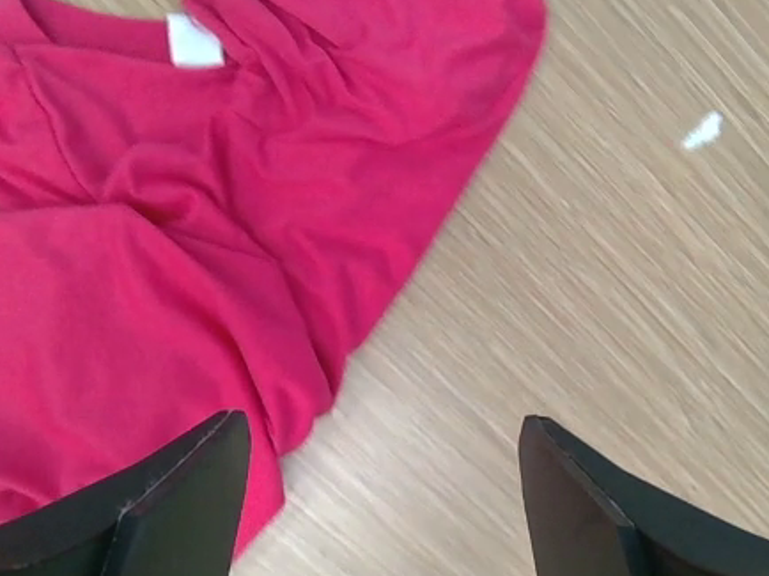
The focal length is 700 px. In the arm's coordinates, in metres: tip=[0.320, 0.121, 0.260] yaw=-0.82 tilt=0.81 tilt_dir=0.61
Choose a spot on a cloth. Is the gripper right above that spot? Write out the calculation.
Cloth: pixel (202, 234)
Going straight down, the gripper lands at: (327, 349)
Offset right in the image ≈ -0.064 m
Offset up in the image ≈ 0.060 m
Image right, in the arm's axes = (cos(yaw), sin(yaw)) = (cos(-0.82), sin(-0.82)) = (0.682, -0.731)
Image up, in the arm's axes = (-sin(yaw), cos(yaw)) = (0.731, 0.682)
Move = offset right · image right + offset up · image up = -0.064 · (0.682, -0.731) + 0.060 · (0.731, 0.682) = (0.000, 0.088) m
Target = tip + move = (0.320, 0.121) + (0.000, 0.088) = (0.320, 0.209) m
Distance to move = √(0.000² + 0.088²) = 0.088 m
Lined up (within 0.02 m)? 0.088 ≥ 0.02, so no
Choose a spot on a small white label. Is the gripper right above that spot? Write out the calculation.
Small white label: pixel (195, 48)
Going straight down, the gripper lands at: (327, 349)
Offset right in the image ≈ -0.068 m
Offset up in the image ≈ 0.155 m
Image right, in the arm's axes = (cos(yaw), sin(yaw)) = (cos(-0.82), sin(-0.82)) = (0.682, -0.731)
Image up, in the arm's axes = (-sin(yaw), cos(yaw)) = (0.731, 0.682)
Move = offset right · image right + offset up · image up = -0.068 · (0.682, -0.731) + 0.155 · (0.731, 0.682) = (0.067, 0.155) m
Target = tip + move = (0.320, 0.121) + (0.067, 0.155) = (0.387, 0.276) m
Distance to move = √(0.067² + 0.155²) = 0.169 m
Lined up (within 0.02 m)? 0.169 ≥ 0.02, so no
